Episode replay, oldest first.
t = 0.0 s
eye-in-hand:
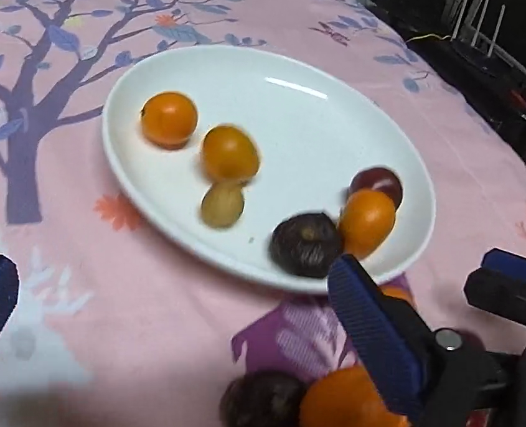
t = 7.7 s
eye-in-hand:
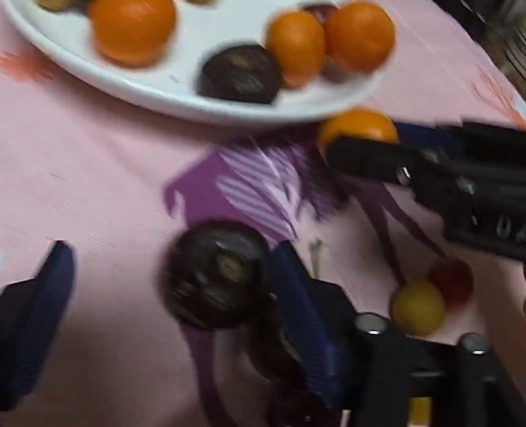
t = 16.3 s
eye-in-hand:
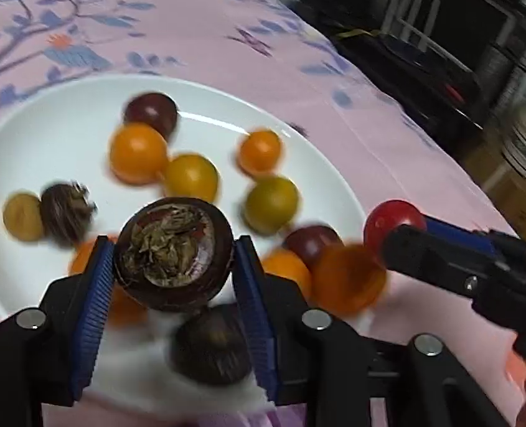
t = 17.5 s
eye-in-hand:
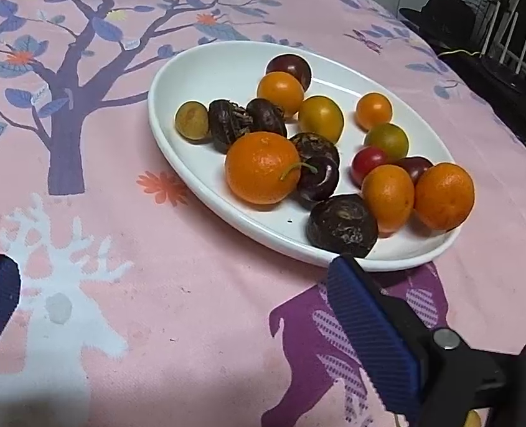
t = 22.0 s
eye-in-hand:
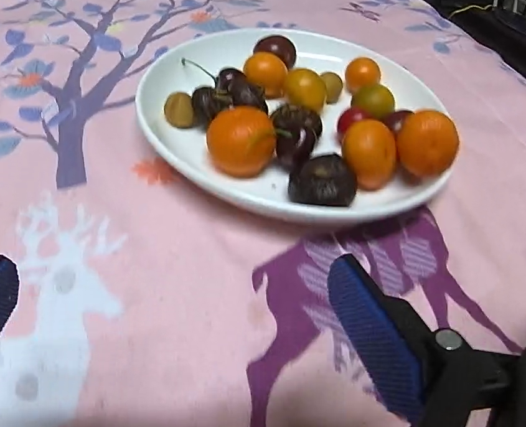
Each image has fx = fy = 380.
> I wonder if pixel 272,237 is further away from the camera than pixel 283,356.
yes
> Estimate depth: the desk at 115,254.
approx. 8.3 inches
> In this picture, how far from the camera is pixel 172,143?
approx. 10.4 inches
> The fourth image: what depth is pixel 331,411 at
approx. 6.9 inches
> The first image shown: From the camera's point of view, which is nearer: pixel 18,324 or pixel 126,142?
pixel 18,324
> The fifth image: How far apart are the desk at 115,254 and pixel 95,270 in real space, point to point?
approx. 0.6 inches
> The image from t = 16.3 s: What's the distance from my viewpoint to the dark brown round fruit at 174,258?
approx. 4.2 inches
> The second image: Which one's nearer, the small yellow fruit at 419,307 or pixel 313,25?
the small yellow fruit at 419,307
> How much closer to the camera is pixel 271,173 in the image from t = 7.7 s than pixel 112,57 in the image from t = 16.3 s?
5.7 inches
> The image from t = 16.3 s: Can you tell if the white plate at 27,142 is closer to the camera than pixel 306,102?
yes
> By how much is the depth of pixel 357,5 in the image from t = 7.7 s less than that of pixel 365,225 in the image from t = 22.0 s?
2.1 inches
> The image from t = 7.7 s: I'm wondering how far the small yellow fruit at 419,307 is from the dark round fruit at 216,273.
approx. 3.9 inches
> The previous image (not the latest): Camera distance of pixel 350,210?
approx. 8.9 inches
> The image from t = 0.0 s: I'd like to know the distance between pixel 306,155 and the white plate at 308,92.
approx. 3.3 inches
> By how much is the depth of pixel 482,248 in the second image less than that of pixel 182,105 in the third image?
7.6 inches
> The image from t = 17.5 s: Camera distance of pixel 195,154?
approx. 10.0 inches
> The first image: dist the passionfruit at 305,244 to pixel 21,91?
approx. 9.9 inches
